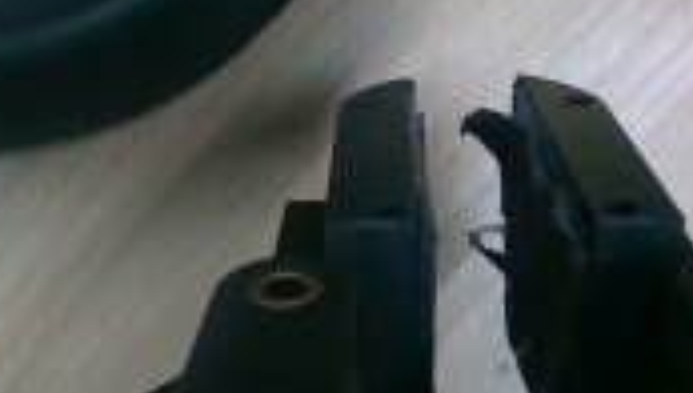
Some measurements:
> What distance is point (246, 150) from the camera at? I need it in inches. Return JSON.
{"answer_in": 4.6}
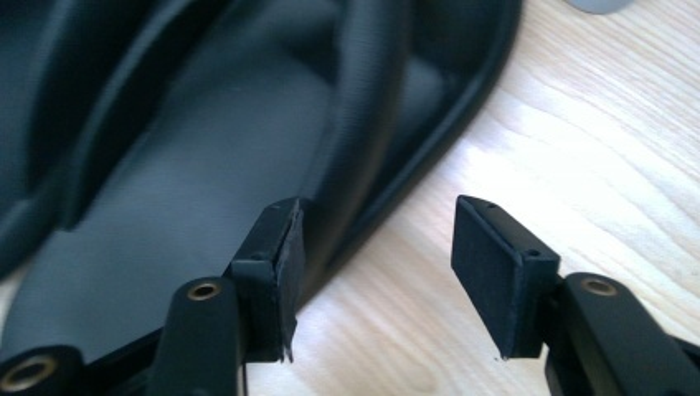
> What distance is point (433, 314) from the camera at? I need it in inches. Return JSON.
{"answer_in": 6.1}
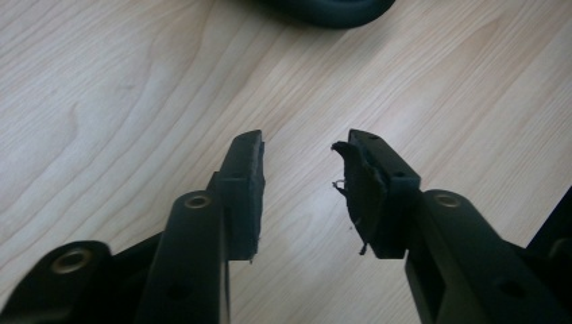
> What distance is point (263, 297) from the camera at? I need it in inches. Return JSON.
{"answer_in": 6.4}
